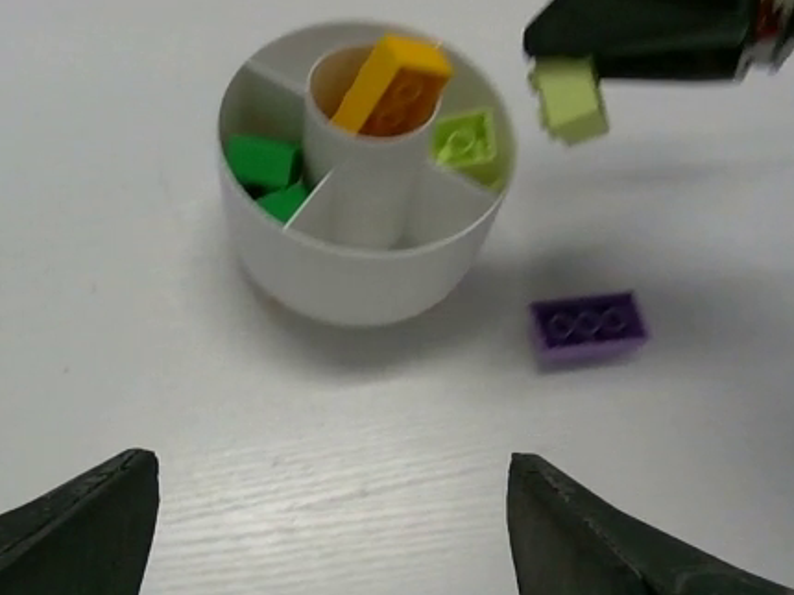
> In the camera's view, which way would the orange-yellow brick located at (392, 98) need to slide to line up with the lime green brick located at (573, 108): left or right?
right
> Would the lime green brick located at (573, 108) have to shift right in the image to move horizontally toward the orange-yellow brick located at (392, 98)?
no
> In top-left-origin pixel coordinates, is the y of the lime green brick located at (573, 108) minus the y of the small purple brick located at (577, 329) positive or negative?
negative
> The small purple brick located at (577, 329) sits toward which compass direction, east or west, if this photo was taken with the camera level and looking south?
west
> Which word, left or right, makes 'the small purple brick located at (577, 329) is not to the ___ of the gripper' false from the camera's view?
right
